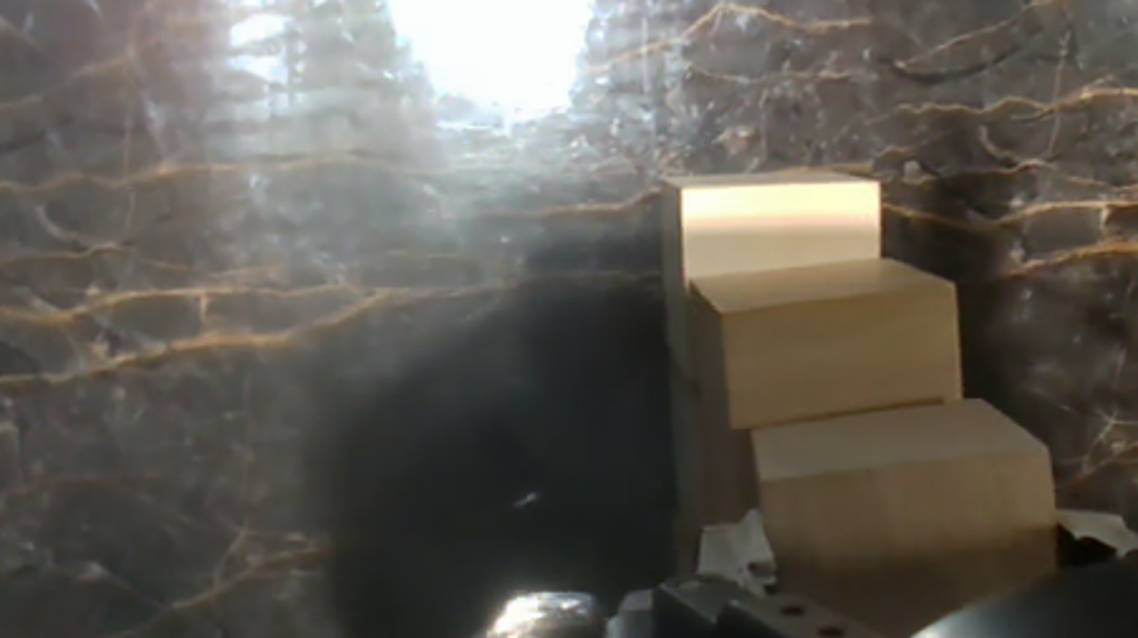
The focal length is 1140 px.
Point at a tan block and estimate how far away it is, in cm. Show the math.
Pixel: (904, 490)
Opposite edges: (771, 540), (1054, 500)
Size in pixels = sqrt((1054 - 771)^2 + (540 - 500)^2) = 286 px
Physical size ≈ 4.5 cm
Depth = focal length * physical size / size in pixels = 1140 * 4.5 / 286 = 17.9 cm
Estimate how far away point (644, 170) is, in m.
0.321
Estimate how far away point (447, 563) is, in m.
0.330
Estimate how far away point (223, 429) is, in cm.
31.4
